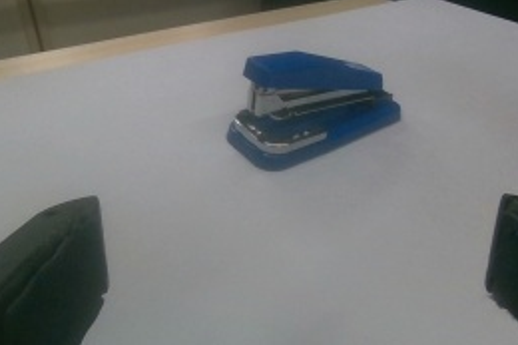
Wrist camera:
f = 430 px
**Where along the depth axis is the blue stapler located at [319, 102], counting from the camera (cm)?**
The z-distance from the camera to the blue stapler located at [319, 102] is 29.8 cm.

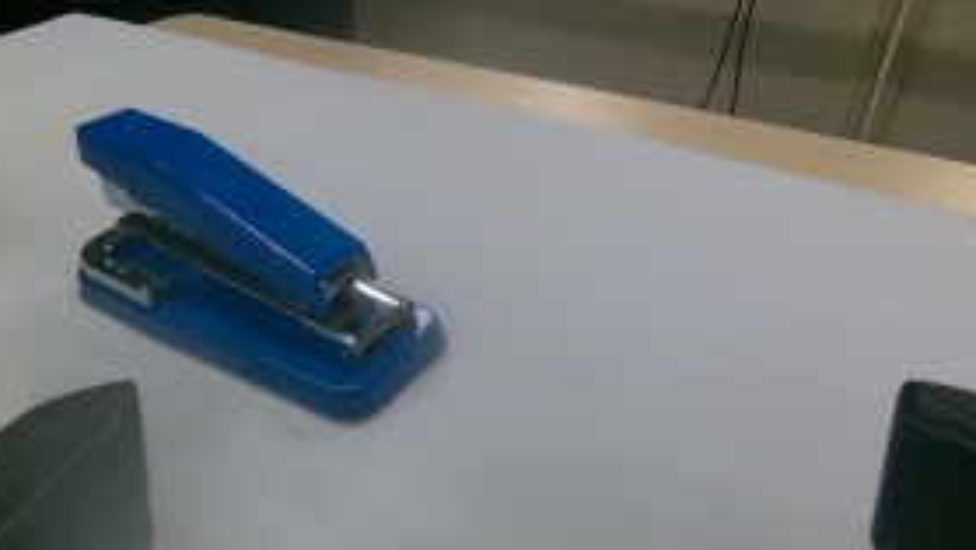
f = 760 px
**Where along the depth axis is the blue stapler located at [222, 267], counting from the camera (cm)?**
The z-distance from the camera to the blue stapler located at [222, 267] is 23.9 cm.

